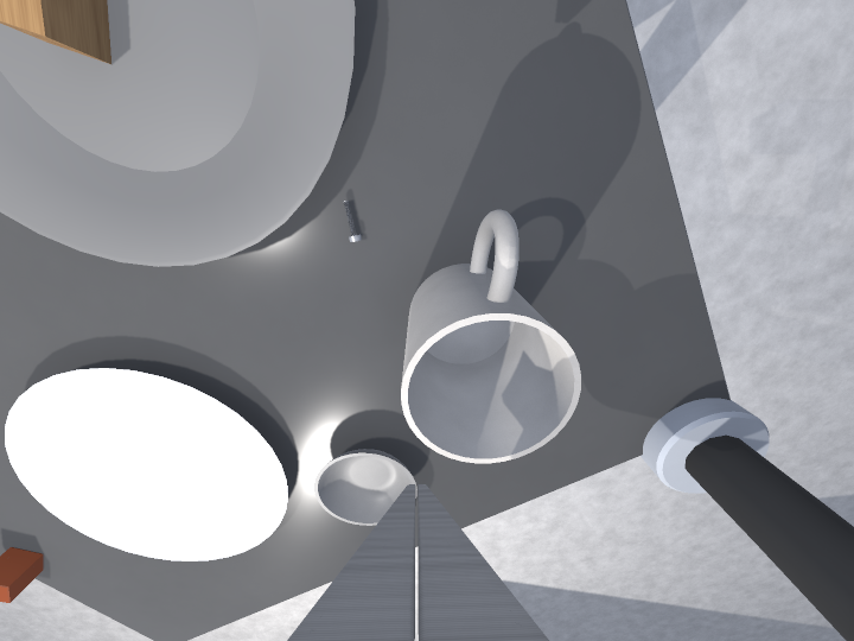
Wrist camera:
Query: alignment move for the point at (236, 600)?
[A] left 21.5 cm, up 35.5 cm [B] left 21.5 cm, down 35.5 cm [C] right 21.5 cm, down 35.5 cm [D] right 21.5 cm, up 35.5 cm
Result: [B]
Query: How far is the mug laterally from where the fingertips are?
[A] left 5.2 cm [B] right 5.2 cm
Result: [B]
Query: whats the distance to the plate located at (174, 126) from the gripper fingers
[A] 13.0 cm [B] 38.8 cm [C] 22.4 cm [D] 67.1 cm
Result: [C]
